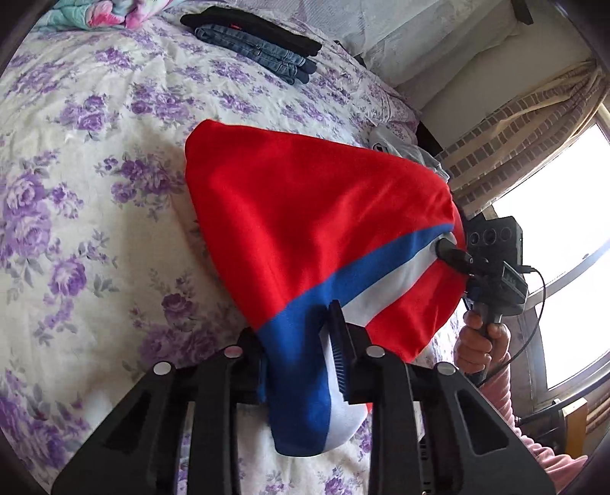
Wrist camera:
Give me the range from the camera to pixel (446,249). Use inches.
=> 7.0 inches
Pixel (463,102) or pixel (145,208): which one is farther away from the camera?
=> Pixel (463,102)
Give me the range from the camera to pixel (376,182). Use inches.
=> 5.9 inches
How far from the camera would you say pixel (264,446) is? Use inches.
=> 3.6 inches
